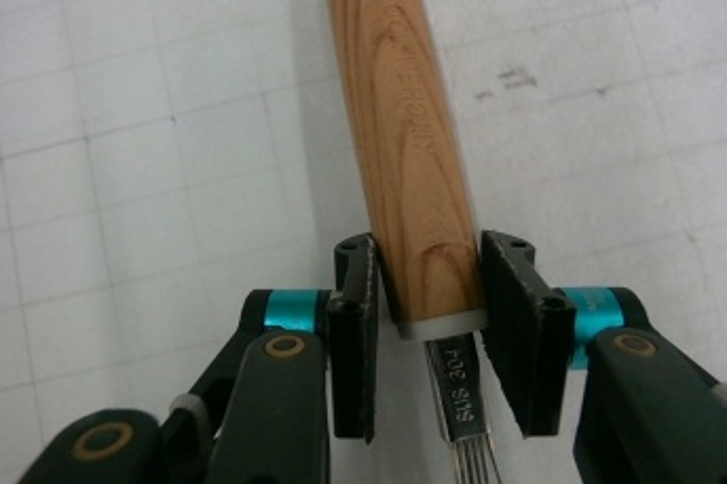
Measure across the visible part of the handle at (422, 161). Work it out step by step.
True size ≈ 1.9 cm
Edges: (362, 173), (459, 154)
Apparent size = √((459 - 362)² + (173 - 154)²) = 99 px
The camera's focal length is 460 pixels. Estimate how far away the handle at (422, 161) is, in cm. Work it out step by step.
Distance from the camera = focal length · true size / apparent size = 460 · 1.9 / 99 = 8.8 cm
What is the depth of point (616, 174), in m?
0.109
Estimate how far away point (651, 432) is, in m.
0.049
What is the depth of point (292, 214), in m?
0.112
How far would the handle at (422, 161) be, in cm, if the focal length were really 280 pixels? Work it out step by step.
Distance from the camera = focal length · true size / apparent size = 280 · 1.9 / 99 = 5.4 cm
